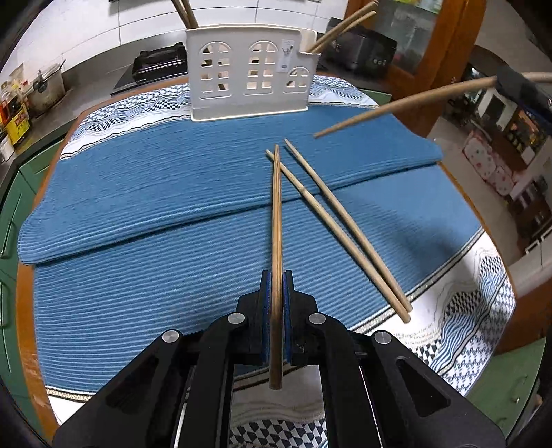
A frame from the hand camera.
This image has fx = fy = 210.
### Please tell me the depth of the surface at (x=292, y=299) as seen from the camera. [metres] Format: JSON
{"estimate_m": 0.094}

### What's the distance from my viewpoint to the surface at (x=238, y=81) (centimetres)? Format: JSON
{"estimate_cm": 23.6}

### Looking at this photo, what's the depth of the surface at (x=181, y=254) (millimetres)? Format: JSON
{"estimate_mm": 170}

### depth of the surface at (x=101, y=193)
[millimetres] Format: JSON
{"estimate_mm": 179}

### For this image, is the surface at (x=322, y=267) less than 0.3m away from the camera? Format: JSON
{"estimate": true}

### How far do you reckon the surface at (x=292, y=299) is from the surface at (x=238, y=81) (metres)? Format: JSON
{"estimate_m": 0.273}

